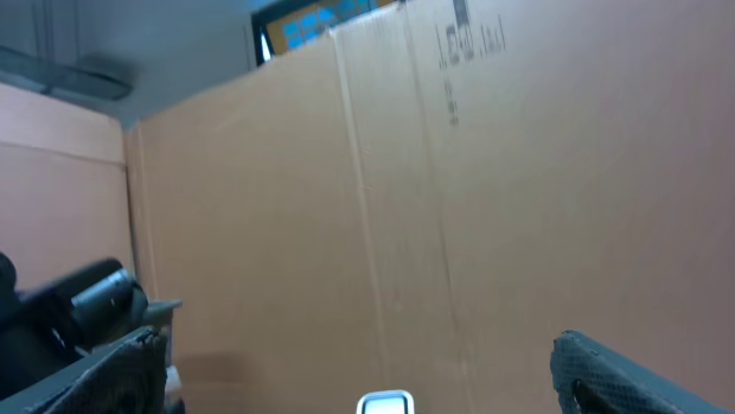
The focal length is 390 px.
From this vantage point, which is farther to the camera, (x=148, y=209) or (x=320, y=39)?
(x=148, y=209)

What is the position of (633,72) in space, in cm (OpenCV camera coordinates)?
(37.8, -19.0, 54.0)

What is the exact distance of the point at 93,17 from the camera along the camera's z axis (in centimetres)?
275.1

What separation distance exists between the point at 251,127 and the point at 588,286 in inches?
27.63

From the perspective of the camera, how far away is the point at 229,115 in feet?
2.836

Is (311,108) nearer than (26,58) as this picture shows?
Yes

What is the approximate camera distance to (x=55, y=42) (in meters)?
2.708

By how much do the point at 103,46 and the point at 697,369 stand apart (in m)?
3.510

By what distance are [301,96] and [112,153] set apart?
1.868ft

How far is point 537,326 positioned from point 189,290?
76.1cm

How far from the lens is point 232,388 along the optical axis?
0.849 m

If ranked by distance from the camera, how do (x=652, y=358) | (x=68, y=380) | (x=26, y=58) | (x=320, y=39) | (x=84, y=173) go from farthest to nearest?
(x=26, y=58) > (x=84, y=173) > (x=320, y=39) > (x=652, y=358) > (x=68, y=380)

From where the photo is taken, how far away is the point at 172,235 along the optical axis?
3.090 feet

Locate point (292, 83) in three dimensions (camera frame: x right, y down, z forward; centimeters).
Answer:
(-15.5, -25.5, 79.3)

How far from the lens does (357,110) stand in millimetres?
727

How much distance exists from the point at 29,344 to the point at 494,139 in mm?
610

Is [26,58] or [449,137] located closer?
[449,137]

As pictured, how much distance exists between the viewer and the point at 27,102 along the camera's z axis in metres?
0.847

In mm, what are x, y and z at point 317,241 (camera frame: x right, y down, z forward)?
(-99, 68, 759)

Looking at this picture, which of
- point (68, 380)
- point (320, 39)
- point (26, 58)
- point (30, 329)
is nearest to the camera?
point (68, 380)

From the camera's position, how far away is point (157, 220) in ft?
3.170

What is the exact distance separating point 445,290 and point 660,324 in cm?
30.1

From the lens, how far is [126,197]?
1004 mm
